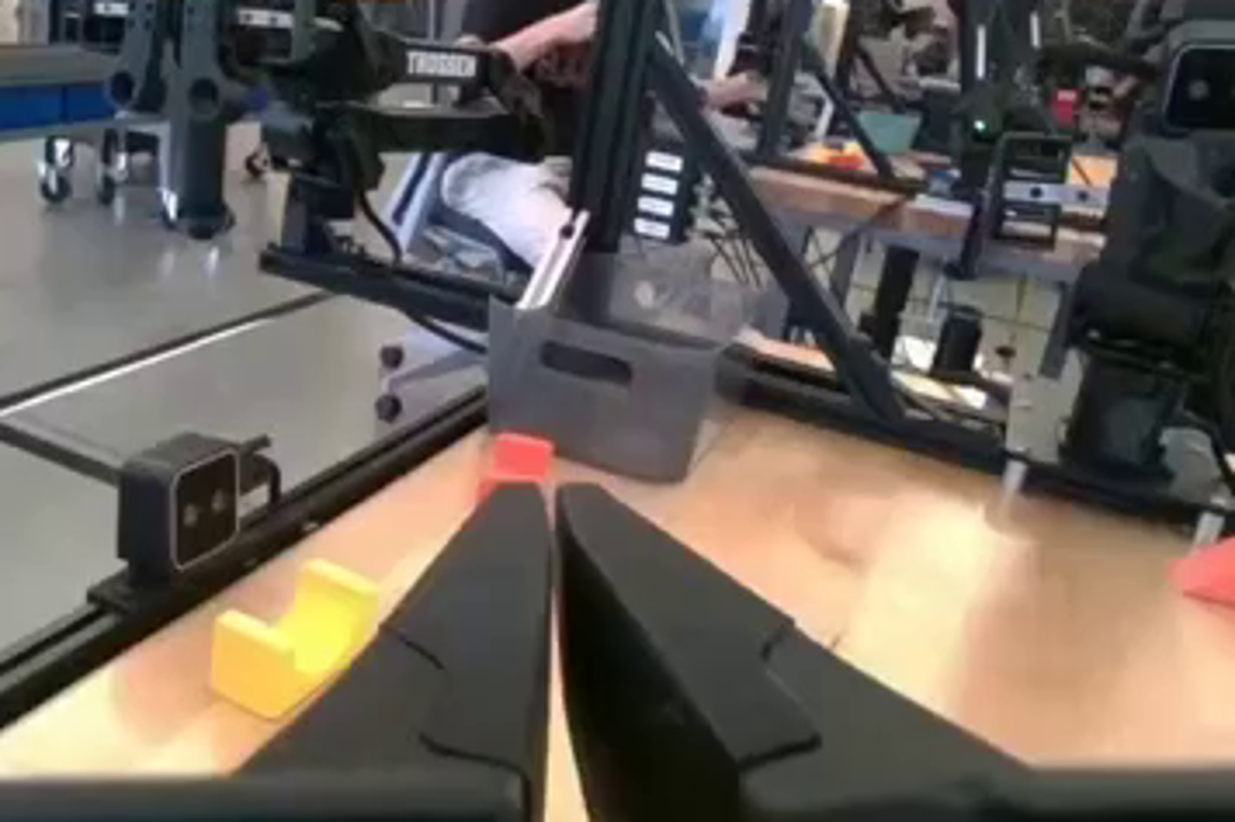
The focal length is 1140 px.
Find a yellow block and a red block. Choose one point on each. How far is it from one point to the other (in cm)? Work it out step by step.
Yellow block: at (279, 660), depth ~ 39.4 cm
Red block: at (1229, 574), depth ~ 59.8 cm
Offset in the image plane ~ 47.5 cm
Depth offset = 59.8 - 39.4 = 20.4 cm
Distance = sqrt(offset in the image plane**2 + depth offset**2) = sqrt(47.5**2 + 20.4**2) = 51.7 cm
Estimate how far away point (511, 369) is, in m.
0.653
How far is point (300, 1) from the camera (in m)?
0.667
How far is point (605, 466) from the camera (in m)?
0.638
